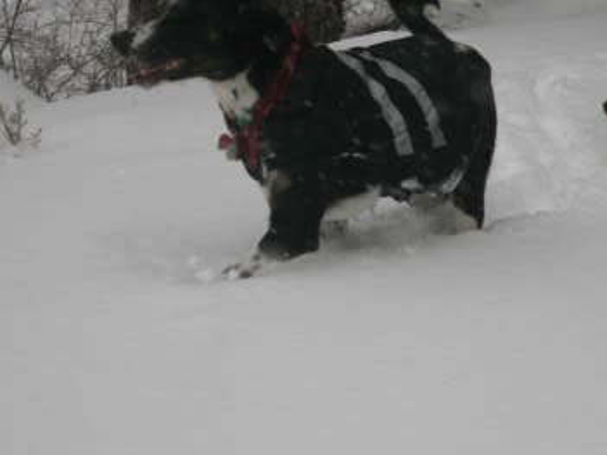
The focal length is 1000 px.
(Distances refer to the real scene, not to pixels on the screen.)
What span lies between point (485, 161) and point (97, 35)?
18.5 ft

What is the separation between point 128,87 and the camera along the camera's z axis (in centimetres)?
583

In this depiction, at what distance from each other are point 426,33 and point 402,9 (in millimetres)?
123

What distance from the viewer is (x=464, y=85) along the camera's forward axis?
3270 millimetres

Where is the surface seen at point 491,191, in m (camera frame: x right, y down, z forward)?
(0.73, -0.14, 3.82)

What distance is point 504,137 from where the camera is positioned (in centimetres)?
416

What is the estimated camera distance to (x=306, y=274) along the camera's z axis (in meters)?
2.93

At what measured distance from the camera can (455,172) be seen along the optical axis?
3.27 m

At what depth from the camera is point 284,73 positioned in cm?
295

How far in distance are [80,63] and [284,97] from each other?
4.85m

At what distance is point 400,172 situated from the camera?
3.12 meters

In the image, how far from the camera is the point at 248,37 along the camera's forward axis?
2.93m

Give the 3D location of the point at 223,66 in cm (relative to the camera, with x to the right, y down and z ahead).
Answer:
(-23, -47, 296)

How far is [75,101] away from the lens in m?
5.61

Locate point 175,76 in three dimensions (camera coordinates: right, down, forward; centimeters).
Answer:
(-38, -45, 299)

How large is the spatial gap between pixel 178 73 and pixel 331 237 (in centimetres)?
80

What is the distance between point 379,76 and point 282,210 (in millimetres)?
538
